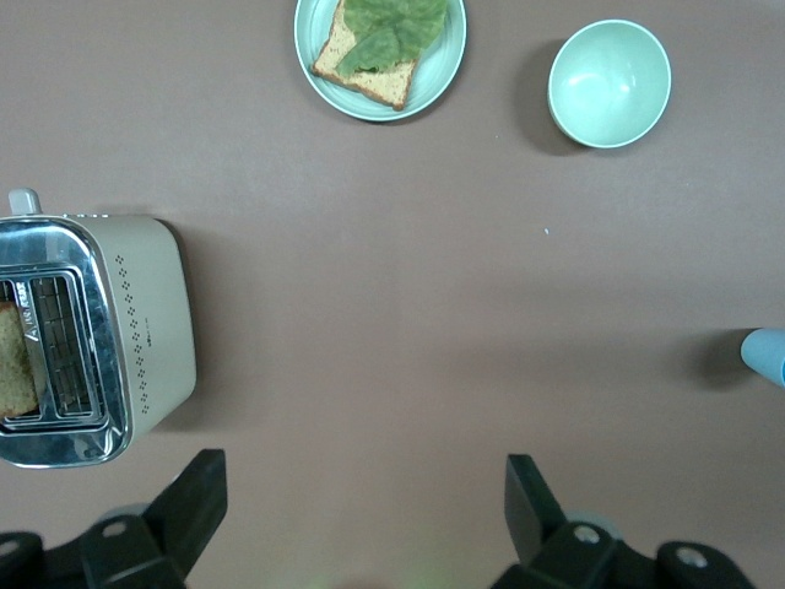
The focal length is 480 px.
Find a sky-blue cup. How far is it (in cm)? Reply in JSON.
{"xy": [764, 344], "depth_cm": 57.7}
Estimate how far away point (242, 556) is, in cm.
68.9
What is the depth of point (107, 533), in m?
0.102
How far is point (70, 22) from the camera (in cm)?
57.0
